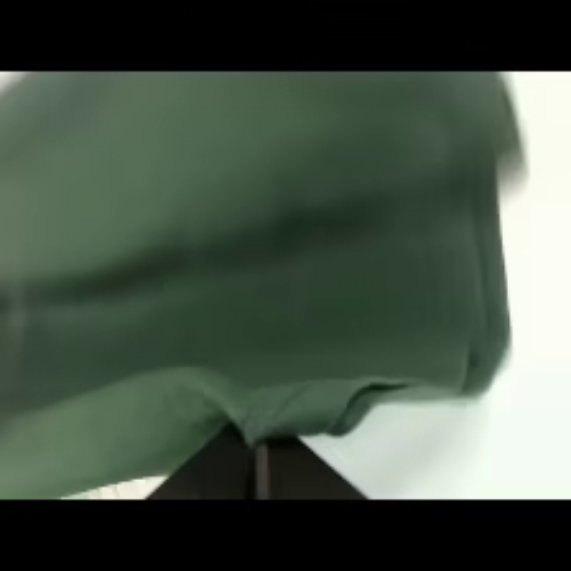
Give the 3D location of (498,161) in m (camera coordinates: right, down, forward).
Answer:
(0.100, -0.062, 0.235)

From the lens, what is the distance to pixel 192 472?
144mm

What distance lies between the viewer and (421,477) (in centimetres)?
27.1

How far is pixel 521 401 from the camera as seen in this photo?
241mm

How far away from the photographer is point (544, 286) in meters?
0.23

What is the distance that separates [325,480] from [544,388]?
138 mm

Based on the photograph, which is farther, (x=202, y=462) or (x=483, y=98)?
(x=483, y=98)

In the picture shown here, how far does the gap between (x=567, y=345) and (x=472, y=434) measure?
5.5cm

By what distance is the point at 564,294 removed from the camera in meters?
0.23

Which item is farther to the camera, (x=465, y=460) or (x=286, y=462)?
(x=465, y=460)

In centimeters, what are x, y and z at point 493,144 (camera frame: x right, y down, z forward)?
(9.9, -7.0, 23.6)

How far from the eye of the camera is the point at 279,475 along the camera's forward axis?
0.15 m

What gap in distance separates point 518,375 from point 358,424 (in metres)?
0.08

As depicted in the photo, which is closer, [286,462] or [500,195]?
[286,462]

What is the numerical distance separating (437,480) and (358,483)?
40 mm

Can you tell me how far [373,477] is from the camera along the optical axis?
286mm

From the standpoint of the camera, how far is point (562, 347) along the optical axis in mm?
229

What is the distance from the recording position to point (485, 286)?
24.3 centimetres

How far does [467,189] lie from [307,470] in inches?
6.06

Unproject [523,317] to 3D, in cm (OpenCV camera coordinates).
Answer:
(11.1, 0.0, 23.6)
